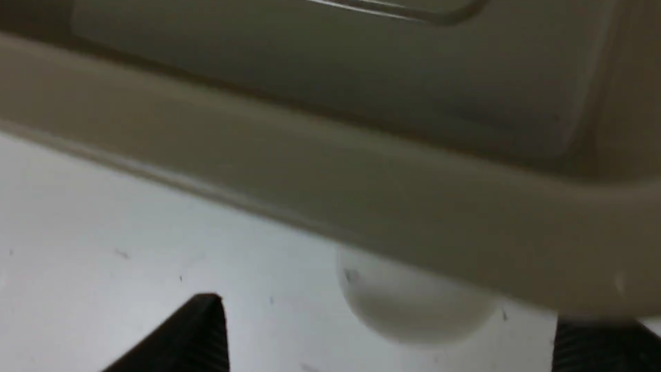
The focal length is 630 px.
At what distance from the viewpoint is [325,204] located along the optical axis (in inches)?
3.18

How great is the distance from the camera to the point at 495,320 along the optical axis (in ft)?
0.517

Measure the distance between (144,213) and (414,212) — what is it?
133mm

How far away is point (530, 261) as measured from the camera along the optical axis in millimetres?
73

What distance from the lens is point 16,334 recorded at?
0.198 m

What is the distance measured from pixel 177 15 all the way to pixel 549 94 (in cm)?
11.6

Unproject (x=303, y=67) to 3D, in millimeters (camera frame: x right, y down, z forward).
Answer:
(-8, -35, 185)

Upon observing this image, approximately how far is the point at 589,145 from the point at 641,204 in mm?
89

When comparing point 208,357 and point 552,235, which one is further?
point 208,357

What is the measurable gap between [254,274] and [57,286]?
6.4cm

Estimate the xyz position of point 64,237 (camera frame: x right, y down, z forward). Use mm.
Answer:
(-81, 16, 200)

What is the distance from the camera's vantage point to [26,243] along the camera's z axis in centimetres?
20.3

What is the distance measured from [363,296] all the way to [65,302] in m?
0.092

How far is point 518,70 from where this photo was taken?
0.544 ft

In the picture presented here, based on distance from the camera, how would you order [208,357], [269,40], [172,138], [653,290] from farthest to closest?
[269,40], [208,357], [172,138], [653,290]

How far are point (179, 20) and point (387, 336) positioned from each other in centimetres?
11.6

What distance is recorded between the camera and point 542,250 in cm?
7.2

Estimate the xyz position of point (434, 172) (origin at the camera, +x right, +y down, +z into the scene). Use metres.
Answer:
(0.013, -0.002, 0.077)

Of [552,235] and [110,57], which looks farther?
[110,57]

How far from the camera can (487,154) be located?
15.9 cm

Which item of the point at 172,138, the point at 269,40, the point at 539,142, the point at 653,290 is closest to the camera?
the point at 653,290

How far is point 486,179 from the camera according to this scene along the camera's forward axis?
0.075 meters

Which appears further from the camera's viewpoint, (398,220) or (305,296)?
(305,296)
